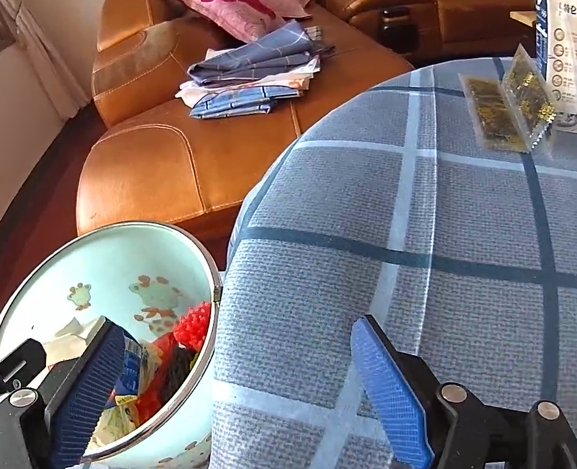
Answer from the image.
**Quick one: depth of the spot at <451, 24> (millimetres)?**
1473

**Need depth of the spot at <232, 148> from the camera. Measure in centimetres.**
82.1

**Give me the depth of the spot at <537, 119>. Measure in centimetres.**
23.9

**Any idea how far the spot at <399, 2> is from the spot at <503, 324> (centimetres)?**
176.2

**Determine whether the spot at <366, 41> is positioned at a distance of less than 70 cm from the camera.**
no

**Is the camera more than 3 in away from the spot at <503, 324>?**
yes

